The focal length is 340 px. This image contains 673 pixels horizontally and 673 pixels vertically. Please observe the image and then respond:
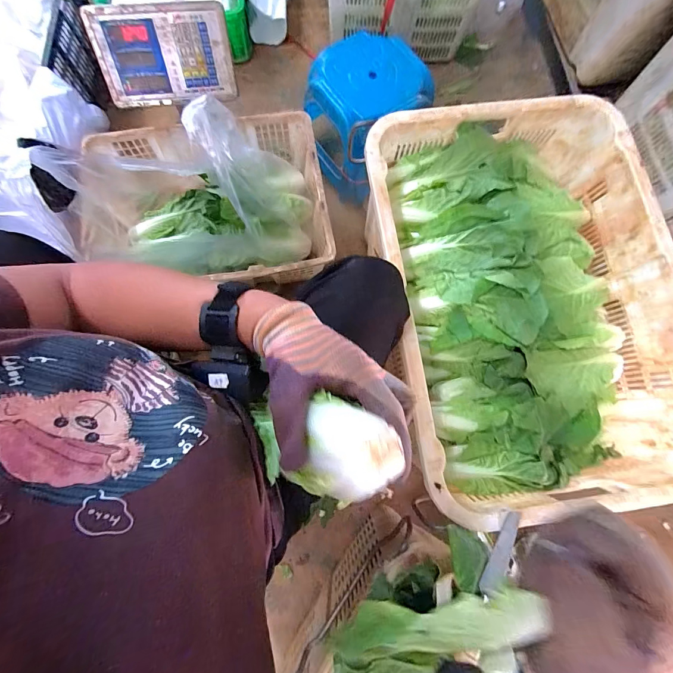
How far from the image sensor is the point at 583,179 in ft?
2.206

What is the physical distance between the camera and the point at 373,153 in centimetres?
57.2

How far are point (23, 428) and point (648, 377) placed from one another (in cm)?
85.0

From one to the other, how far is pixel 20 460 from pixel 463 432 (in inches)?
21.15

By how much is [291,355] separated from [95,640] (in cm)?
16.7

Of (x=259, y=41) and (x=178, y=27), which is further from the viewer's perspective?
(x=259, y=41)

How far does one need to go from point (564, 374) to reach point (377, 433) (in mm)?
551

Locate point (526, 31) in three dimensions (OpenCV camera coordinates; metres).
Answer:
(0.591, -0.949, 1.026)

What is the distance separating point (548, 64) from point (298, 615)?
1.689m

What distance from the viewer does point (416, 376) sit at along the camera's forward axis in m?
0.511

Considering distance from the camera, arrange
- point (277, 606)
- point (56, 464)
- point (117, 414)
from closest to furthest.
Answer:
1. point (56, 464)
2. point (117, 414)
3. point (277, 606)

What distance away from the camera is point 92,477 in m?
0.195

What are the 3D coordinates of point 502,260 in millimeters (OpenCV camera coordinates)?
(283, -131, 578)

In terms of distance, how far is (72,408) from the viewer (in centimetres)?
21.5

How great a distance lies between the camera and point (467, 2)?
2.803ft

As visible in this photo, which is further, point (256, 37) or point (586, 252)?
point (256, 37)

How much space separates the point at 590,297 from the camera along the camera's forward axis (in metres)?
0.616

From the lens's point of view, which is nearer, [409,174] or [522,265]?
[522,265]

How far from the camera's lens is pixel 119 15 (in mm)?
558

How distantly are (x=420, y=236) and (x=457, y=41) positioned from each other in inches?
30.67

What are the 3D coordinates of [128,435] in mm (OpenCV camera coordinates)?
(-138, 65, 224)

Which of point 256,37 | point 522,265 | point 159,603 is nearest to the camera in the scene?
point 159,603

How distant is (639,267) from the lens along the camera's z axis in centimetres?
60.3
